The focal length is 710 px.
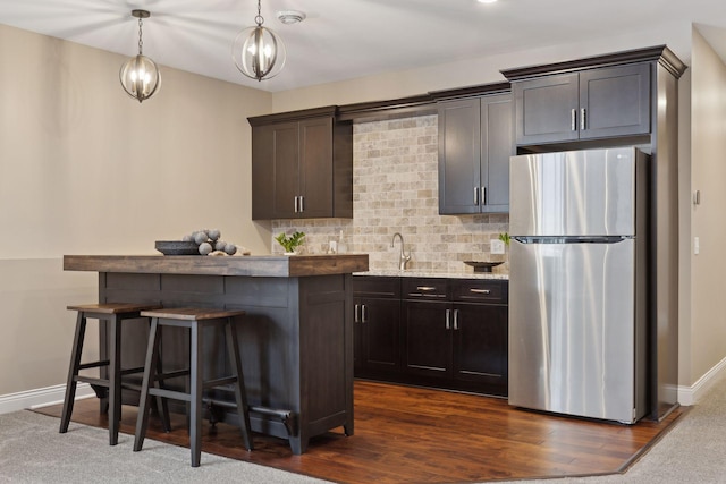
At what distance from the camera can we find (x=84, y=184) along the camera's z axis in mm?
5281

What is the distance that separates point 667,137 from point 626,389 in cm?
165

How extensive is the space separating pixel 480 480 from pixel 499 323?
189 cm

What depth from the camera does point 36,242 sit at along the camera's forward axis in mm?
4957

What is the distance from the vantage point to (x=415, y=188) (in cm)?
613

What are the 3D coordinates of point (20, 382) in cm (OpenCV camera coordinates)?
(-233, 96, 485)

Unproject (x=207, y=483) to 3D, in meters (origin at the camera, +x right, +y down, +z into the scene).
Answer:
(-0.71, 1.10, 3.23)

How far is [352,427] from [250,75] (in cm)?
202

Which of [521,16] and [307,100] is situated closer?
[521,16]

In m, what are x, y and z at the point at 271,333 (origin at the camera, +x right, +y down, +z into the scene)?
(-0.49, 0.49, 3.80)

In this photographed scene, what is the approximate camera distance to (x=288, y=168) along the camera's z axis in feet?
21.4

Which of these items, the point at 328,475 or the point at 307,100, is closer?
the point at 328,475

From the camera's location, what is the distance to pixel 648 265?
448cm

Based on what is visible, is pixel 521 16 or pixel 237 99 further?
pixel 237 99

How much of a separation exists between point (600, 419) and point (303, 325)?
6.65ft

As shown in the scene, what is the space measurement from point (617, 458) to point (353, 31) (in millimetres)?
3202

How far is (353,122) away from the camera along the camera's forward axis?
6473mm

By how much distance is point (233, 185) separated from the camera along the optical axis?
21.6 ft

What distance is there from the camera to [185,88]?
609cm

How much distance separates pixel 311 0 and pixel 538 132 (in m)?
1.72

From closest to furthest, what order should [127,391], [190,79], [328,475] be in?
[328,475] < [127,391] < [190,79]

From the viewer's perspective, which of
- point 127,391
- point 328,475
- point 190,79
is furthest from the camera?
point 190,79

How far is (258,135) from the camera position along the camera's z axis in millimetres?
6723
